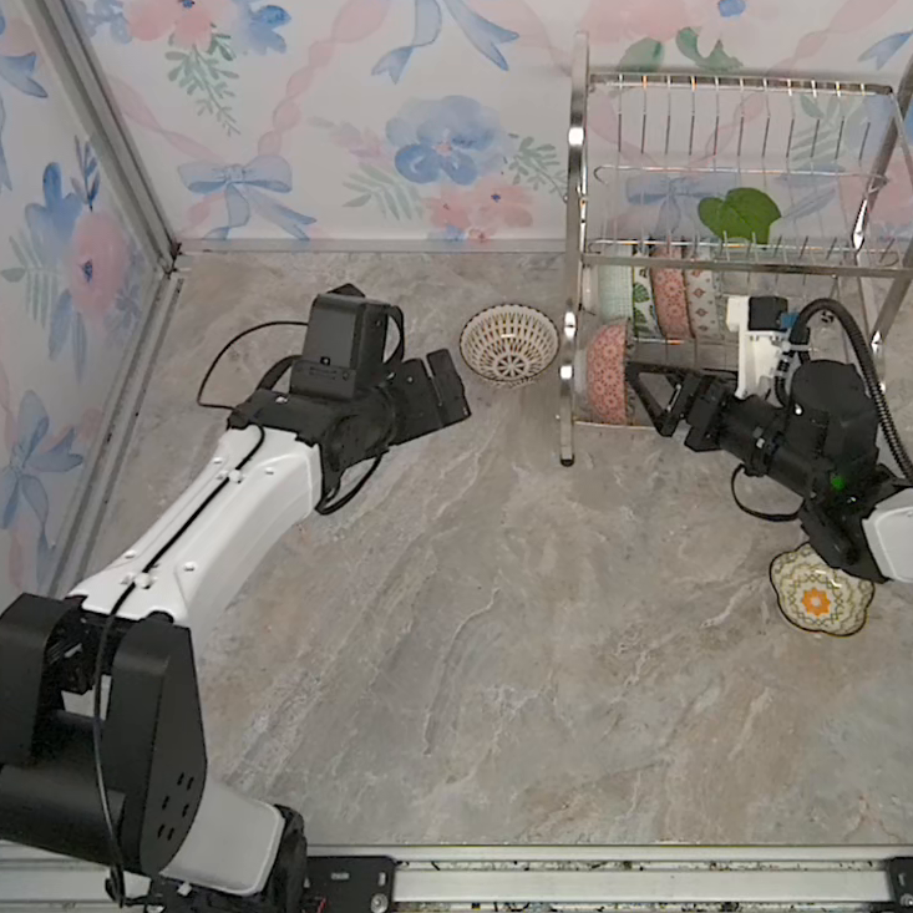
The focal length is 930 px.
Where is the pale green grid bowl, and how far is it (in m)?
(615, 280), 1.017 m
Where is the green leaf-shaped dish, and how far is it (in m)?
(746, 214), 0.874 m
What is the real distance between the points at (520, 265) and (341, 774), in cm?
63.7
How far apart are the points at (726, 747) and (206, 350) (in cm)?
73.6
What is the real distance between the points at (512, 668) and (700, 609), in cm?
19.4
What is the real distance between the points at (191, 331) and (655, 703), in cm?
70.4
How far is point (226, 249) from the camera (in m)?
1.243
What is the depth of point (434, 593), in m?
0.931
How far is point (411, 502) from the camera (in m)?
0.993
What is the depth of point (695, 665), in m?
0.886
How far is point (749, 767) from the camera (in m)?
0.828
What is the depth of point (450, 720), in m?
0.851
